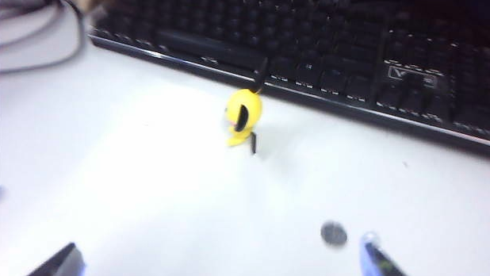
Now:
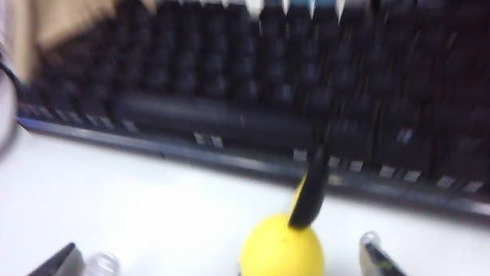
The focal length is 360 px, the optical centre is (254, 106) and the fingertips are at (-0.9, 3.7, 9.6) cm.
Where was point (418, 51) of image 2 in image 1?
[327, 28]
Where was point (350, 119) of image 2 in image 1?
[286, 56]
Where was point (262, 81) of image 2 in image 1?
[242, 32]
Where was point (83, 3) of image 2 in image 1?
out of view
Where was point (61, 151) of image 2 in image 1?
[116, 59]
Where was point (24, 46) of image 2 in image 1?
out of view
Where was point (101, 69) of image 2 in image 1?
[146, 12]
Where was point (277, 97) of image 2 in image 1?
[249, 42]
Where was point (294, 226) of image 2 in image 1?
[253, 90]
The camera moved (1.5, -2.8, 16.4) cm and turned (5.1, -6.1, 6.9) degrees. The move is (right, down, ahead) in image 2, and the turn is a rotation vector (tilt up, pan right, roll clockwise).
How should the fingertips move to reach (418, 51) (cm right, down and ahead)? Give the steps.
Match in image 1: (327, 28)
Lens distortion: small
Without the rotation = (327, 28) rotated by (-5.1, 6.1, -6.9) degrees = (358, 49)
Disparity in x = 358 - 418 = -60 px
Pixels from centre = 358 - 254 = 104 px
Depth = (focal length × move right - pixels from centre × move ahead) / disparity = (360 × 1.5 - 104 × 16.4) / (-60) = (540 - 1705.6) / (-60) = -1165.6 / (-60) = 19.4 cm
Right of the camera = (x - centre x) × depth / focal length = (418 - 254) × 19.4 / 360 = 8.8 cm
Down from the camera = (y - centre y) × depth / focal length = (51 - 106) × 19.4 / 360 = -3.0 cm
Offset = (right, down, depth) - fingertips = (8.8, -3.0, 19.4) - (-0.9, 3.7, 9.6) = (9.7, -6.7, 9.8) cm
Is that point where the fingertips would close? no
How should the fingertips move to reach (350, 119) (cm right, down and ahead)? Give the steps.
Match in image 1: (286, 56)
Lens distortion: small
Without the rotation = (286, 56) rotated by (-5.1, 6.1, -6.9) degrees = (320, 82)
Disparity in y = 82 - 119 = -37 px
Pixels from centre = 82 - 106 = -24 px
Depth = (focal length × move down - pixels from centre × move ahead) / disparity = (360 × (-2.8) - (-24) × 16.4) / (-37) = (-1008 - (-393.6)) / (-37) = -614.4 / (-37) = 16.6 cm
Right of the camera = (x - centre x) × depth / focal length = (350 - 254) × 16.6 / 360 = 4.4 cm
Down from the camera = (y - centre y) × depth / focal length = (119 - 106) × 16.6 / 360 = 0.6 cm
Offset = (right, down, depth) - fingertips = (4.4, 0.6, 16.6) - (-0.9, 3.7, 9.6) = (5.3, -3.1, 7.0) cm
Is that point where the fingertips would close? no
